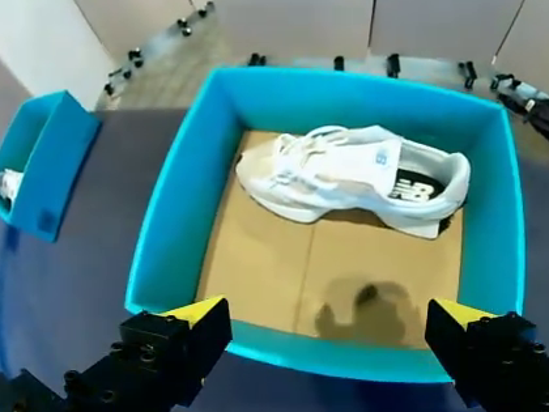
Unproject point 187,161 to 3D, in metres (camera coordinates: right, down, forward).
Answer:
(-0.104, -0.051, 0.313)

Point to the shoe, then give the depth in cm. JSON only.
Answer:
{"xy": [349, 181], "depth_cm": 26.1}

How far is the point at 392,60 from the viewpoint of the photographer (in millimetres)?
1291

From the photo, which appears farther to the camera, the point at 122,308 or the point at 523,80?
the point at 523,80

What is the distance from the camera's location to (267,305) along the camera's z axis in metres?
0.34

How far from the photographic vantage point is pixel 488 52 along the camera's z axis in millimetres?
1069

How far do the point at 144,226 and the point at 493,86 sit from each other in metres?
1.93

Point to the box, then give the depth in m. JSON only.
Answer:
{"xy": [175, 208], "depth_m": 0.305}

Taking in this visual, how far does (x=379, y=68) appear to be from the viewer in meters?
1.39

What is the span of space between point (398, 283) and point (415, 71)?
1.54 metres

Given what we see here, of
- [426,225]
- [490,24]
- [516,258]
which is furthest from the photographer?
[490,24]

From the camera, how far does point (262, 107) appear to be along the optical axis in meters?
0.38

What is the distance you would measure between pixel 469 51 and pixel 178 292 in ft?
5.81

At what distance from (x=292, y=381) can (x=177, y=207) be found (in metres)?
0.26

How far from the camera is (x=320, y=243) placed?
0.36 metres

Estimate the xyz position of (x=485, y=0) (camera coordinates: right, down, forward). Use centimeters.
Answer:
(96.5, -103.4, 75.9)

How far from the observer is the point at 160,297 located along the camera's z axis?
0.941 ft

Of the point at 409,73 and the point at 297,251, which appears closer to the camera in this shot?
the point at 297,251

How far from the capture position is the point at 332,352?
0.25 meters
